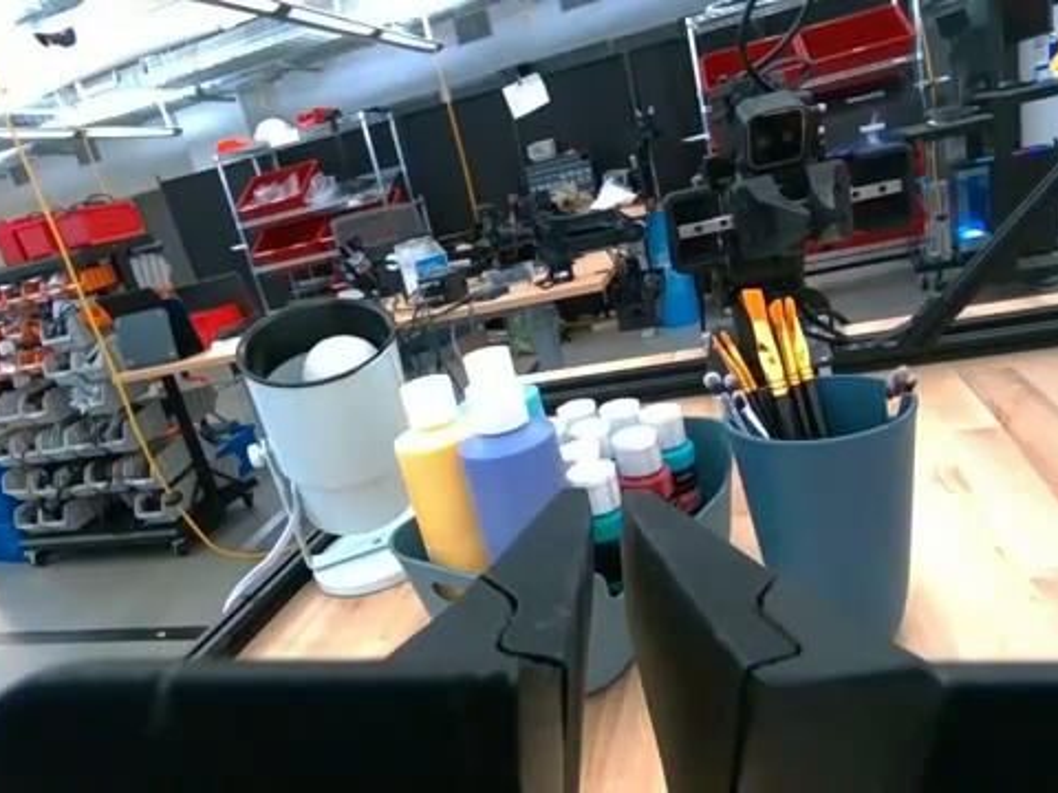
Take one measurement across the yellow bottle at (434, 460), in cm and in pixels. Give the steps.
True size ≈ 10.4 cm
Endpoints: (422, 377), (450, 567)
Size in the image = sqrt((450 - 422)^2 + (567 - 377)^2) = 192 px
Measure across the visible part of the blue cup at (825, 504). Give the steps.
True size ≈ 7.3 cm
Endpoints: (747, 502), (910, 508)
Size in the image = sqrt((910 - 747)^2 + (508 - 502)^2) = 163 px
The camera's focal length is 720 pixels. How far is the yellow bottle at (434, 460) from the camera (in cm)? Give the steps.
Distance from the camera = focal length * true size / size in the image = 720 * 10.4 / 192 = 39.0 cm
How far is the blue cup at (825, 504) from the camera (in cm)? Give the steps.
Distance from the camera = focal length * true size / size in the image = 720 * 7.3 / 163 = 32.2 cm
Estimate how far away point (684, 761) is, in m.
0.08
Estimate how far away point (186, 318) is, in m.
2.61
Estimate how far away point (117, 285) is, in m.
2.71
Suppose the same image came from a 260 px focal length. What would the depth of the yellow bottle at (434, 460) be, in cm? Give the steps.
Distance from the camera = focal length * true size / size in the image = 260 * 10.4 / 192 = 14.1 cm
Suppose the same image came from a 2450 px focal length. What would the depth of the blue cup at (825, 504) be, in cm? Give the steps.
Distance from the camera = focal length * true size / size in the image = 2450 * 7.3 / 163 = 109.7 cm
